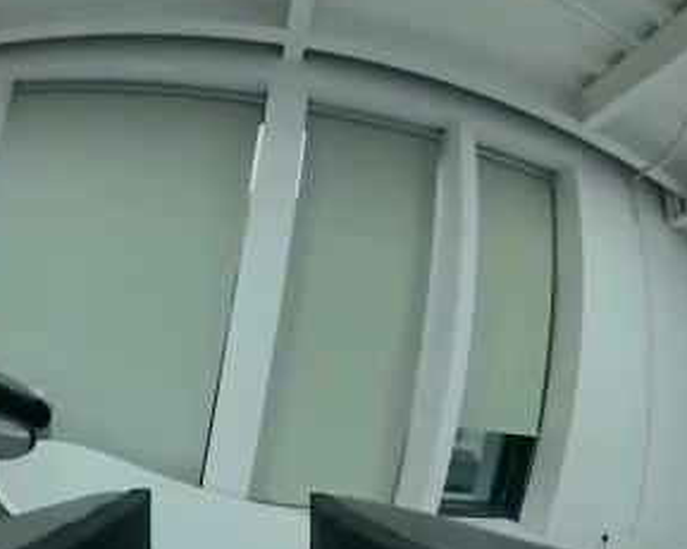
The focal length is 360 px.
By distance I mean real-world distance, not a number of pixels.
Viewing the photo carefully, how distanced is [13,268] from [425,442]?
2.20 m

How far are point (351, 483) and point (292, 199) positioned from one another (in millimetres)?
1399

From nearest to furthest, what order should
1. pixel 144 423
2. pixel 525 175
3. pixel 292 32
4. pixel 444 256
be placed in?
pixel 144 423
pixel 292 32
pixel 444 256
pixel 525 175

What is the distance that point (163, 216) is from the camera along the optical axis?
1.55 metres

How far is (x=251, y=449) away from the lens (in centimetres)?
138.7

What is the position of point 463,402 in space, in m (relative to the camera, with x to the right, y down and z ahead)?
(0.657, 0.653, 1.874)

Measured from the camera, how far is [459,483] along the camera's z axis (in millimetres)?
2046

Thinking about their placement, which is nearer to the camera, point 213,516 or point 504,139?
point 213,516

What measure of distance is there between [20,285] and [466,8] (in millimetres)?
2522

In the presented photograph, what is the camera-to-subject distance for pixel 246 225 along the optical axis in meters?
1.55

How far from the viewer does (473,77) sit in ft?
5.84

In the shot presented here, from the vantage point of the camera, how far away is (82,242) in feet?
4.62

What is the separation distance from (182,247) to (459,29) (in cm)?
174.1

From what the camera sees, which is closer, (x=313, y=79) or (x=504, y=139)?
(x=313, y=79)

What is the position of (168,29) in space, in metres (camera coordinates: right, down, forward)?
(-0.765, -1.221, 1.446)

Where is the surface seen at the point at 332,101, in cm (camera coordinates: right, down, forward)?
(-2.6, -91.8, 187.4)

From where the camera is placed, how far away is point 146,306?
145.4 centimetres

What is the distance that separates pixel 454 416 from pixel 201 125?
6.160ft

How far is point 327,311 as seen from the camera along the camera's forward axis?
5.672 ft

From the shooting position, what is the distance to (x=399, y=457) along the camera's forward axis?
5.670ft

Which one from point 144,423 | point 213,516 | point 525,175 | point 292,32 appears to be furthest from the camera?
point 525,175

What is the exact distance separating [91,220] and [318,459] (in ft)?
5.28

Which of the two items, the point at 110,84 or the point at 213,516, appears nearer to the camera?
the point at 213,516
